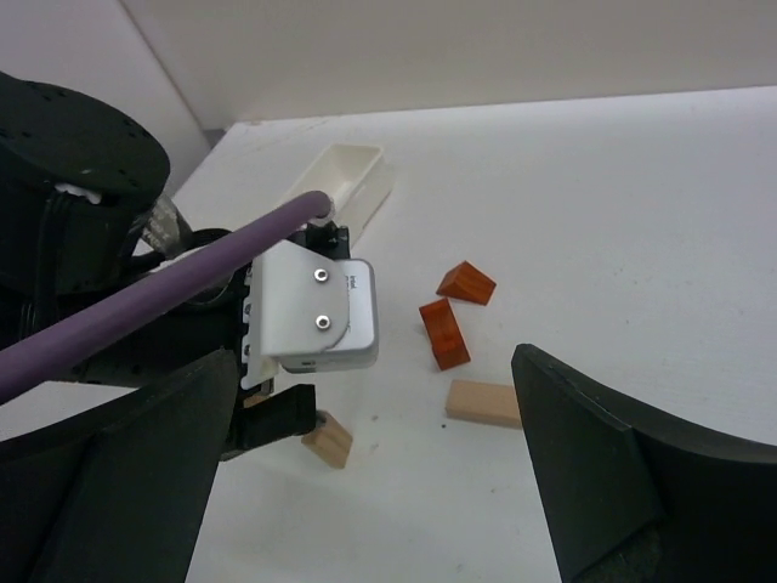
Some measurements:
Tell me the distance from the camera to the small tan block at (487, 403). Use m. Digits only.
0.399
Relative to my fingertips, how far to the side is the small tan block at (487, 403)? Use m. Digits only. Use signs: + is left.
-0.086
